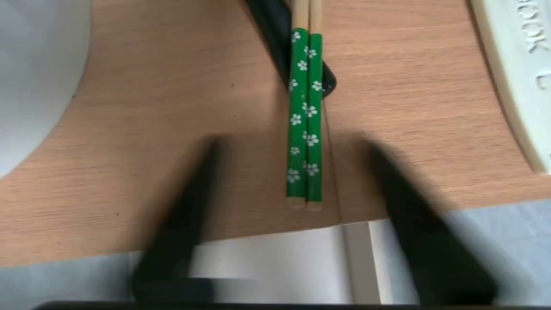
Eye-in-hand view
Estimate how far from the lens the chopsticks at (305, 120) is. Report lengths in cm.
11.7

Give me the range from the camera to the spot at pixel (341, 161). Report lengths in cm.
13.6

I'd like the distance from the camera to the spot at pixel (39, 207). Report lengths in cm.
12.9

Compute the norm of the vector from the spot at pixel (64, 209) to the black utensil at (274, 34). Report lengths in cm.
12.8

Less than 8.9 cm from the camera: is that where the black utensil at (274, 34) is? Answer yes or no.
no

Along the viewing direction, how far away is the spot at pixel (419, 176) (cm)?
13.9

